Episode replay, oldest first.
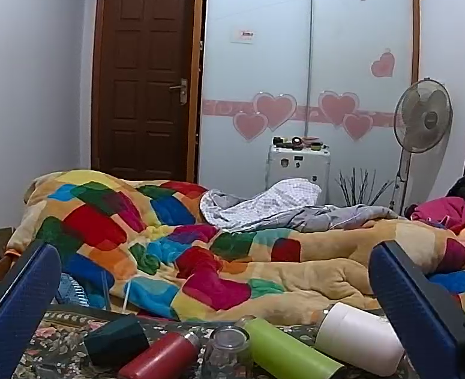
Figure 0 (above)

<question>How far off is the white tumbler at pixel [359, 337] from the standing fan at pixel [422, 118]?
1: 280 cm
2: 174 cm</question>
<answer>2</answer>
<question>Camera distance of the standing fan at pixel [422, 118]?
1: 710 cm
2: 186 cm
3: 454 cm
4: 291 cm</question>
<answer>2</answer>
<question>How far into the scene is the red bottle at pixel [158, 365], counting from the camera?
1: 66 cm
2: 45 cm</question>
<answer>2</answer>
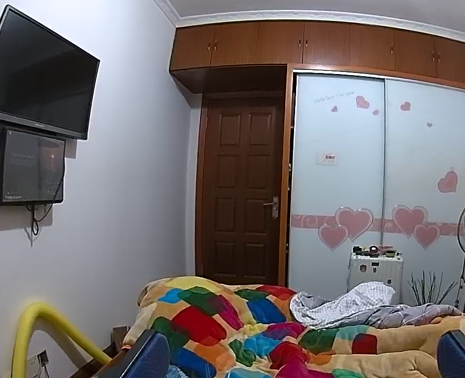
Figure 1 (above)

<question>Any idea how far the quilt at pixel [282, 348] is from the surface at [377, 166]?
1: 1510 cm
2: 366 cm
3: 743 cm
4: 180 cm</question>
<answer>4</answer>
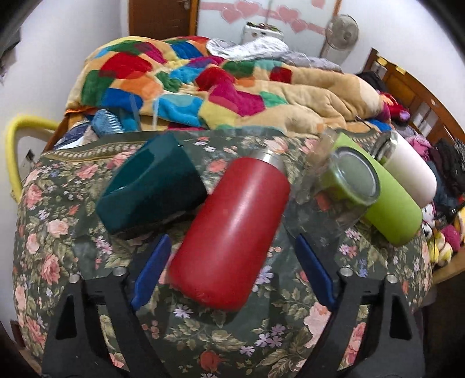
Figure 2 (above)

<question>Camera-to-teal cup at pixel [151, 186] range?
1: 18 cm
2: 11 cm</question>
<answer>2</answer>
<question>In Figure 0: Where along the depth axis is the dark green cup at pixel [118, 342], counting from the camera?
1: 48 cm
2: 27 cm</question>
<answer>1</answer>
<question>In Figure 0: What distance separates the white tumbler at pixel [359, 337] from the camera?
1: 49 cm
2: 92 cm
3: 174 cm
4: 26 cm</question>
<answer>1</answer>
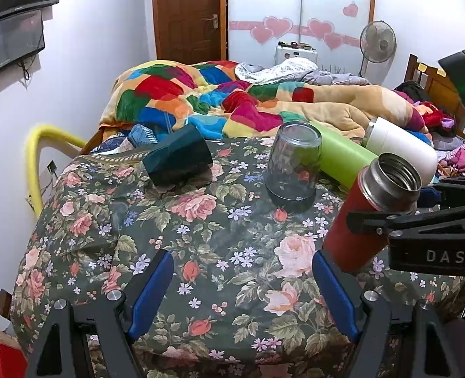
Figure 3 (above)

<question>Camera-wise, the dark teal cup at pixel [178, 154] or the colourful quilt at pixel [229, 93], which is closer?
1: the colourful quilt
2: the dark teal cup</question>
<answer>2</answer>
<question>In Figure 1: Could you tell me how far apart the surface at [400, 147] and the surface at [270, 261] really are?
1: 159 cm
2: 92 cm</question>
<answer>1</answer>
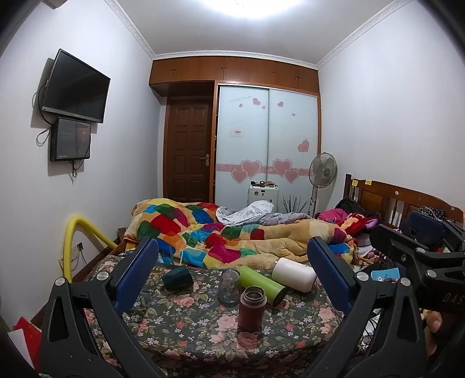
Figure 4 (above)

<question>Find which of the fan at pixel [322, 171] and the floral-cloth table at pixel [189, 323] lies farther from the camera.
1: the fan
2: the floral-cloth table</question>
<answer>1</answer>
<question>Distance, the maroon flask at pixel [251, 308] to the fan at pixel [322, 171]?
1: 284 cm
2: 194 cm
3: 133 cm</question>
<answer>2</answer>
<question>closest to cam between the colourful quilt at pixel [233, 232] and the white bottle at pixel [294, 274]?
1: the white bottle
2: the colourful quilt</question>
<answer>1</answer>
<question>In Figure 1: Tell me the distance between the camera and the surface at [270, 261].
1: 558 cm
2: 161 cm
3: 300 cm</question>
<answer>3</answer>
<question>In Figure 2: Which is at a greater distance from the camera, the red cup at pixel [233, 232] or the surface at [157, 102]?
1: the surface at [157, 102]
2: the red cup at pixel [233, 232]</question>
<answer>1</answer>
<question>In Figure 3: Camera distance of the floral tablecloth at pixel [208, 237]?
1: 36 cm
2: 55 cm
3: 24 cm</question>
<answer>3</answer>
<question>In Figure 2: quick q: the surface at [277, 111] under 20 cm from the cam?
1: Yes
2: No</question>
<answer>2</answer>
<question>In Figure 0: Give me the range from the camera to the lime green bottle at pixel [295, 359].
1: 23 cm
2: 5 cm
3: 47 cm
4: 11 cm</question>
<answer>3</answer>
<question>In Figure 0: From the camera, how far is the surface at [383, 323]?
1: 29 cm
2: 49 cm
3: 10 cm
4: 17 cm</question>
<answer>2</answer>
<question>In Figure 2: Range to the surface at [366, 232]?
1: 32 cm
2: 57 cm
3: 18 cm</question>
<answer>3</answer>
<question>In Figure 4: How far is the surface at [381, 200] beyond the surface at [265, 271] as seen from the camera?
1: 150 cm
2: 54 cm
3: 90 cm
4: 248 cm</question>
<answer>2</answer>
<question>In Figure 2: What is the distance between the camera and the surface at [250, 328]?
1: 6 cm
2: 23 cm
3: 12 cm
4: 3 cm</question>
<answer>3</answer>
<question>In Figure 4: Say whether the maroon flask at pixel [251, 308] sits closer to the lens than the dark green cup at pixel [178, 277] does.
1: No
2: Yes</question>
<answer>2</answer>
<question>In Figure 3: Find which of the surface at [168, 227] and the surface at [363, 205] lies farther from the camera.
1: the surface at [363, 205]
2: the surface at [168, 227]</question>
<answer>2</answer>
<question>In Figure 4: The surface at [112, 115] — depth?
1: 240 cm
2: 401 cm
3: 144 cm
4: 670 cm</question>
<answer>3</answer>
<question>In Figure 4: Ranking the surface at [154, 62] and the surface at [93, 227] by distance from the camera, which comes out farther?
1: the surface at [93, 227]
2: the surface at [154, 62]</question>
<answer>2</answer>
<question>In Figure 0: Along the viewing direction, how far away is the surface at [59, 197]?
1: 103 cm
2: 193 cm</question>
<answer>1</answer>
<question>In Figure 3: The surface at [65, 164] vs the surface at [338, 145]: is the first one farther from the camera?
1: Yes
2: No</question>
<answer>1</answer>
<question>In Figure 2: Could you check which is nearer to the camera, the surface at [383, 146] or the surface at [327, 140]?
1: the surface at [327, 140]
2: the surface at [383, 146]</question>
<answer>1</answer>
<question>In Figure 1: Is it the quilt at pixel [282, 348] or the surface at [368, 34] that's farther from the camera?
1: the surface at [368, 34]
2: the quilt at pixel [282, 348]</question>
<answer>1</answer>
